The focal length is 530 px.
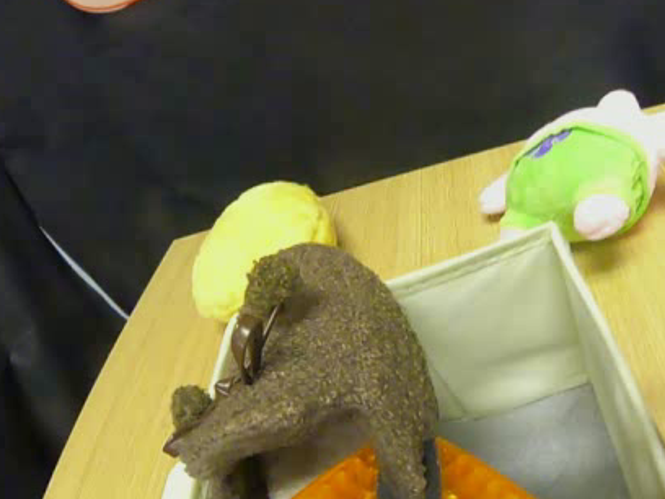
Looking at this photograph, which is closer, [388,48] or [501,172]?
[501,172]

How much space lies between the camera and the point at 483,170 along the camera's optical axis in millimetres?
613

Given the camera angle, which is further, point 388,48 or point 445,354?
point 388,48

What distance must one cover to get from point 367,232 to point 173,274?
291mm

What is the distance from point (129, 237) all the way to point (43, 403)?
41.7cm

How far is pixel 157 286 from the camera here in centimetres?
72.2

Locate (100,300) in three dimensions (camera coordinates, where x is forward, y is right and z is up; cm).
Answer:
(109.3, -51.1, -13.2)

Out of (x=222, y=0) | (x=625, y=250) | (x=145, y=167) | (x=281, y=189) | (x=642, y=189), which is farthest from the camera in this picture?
(x=145, y=167)

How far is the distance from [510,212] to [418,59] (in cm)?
34.4

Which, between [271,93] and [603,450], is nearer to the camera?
[603,450]

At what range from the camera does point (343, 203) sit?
703mm

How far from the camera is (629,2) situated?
539mm

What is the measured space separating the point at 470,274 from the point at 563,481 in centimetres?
16.5

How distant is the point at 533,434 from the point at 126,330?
1.741ft

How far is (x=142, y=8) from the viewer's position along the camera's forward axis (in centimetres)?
67.1

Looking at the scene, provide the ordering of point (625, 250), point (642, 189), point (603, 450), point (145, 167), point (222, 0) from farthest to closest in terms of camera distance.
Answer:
point (145, 167), point (222, 0), point (625, 250), point (642, 189), point (603, 450)

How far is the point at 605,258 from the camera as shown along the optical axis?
16.42 inches

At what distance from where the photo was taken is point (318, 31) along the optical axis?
660mm

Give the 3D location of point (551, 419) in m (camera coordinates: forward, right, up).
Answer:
(0.311, 0.138, -0.130)

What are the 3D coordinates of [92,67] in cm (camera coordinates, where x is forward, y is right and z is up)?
(75.2, -39.6, 32.2)

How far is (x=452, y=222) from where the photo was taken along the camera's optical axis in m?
0.562

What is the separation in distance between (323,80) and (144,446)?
0.571 metres

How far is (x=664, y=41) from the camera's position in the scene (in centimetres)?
56.2
